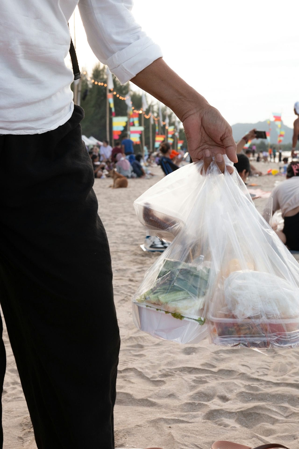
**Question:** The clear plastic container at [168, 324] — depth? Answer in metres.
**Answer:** ~1.25 metres.

